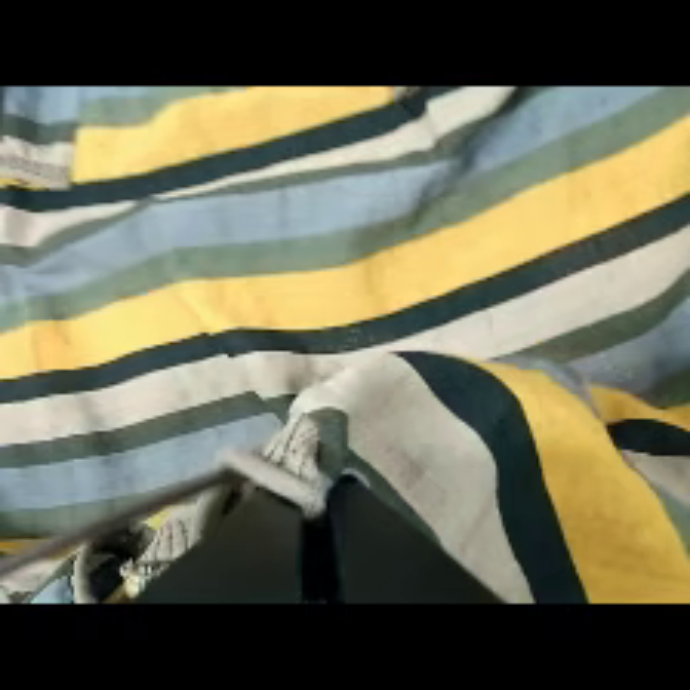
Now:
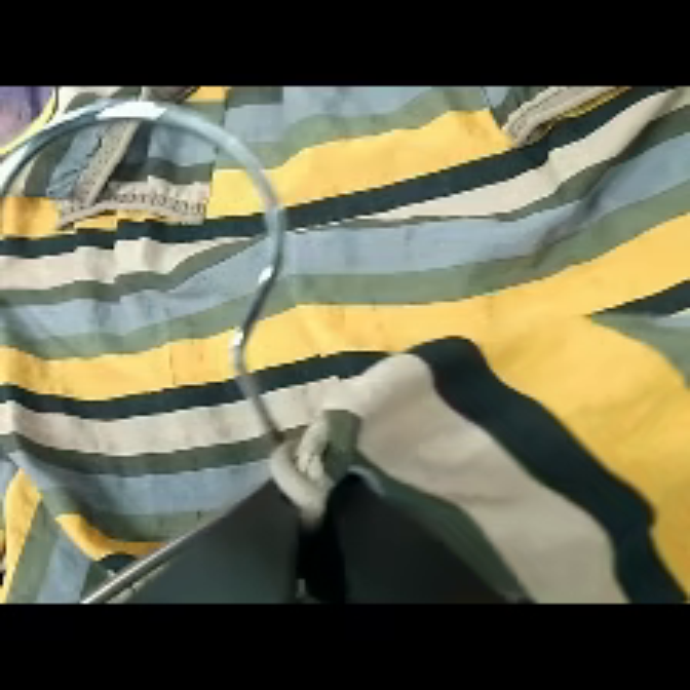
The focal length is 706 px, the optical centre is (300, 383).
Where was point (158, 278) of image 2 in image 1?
[20, 252]
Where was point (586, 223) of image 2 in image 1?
[461, 182]
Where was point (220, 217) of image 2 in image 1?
[87, 182]
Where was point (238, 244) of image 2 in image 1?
[108, 213]
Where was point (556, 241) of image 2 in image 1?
[432, 199]
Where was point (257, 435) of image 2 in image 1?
[131, 423]
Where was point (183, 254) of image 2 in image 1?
[50, 224]
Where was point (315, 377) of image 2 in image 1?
[194, 354]
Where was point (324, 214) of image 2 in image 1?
[195, 177]
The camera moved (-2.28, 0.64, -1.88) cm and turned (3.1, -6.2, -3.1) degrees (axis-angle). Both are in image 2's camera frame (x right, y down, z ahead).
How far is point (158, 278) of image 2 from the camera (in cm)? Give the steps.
Match in image 1: (20, 252)
Lens distortion: small
Corrected for the turn = (20, 252) rotated by (-3.1, 6.2, 3.1) degrees = (113, 283)
Parallax in x = 113 - 158 = -45 px
Pixels from centre = 113 - 300 = -187 px
Depth = (focal length · move right - pixels from centre · move ahead) / parallax = (706 · (-2.28) - (-187) · (-1.88)) / (-45) = (-1609.68 - 351.56) / (-45) = -1961.24 / (-45) = 43.6 cm
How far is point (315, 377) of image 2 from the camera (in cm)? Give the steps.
Match in image 1: (194, 354)
Lens distortion: small
Corrected for the turn = (194, 354) rotated by (-3.1, 6.2, 3.1) degrees = (272, 389)
Parallax in x = 272 - 315 = -43 px
Pixels from centre = 272 - 300 = -28 px
Depth = (focal length · move right - pixels from centre · move ahead) / parallax = (706 · (-2.28) - (-28) · (-1.88)) / (-43) = (-1609.68 - 52.64) / (-43) = -1662.32 / (-43) = 38.7 cm
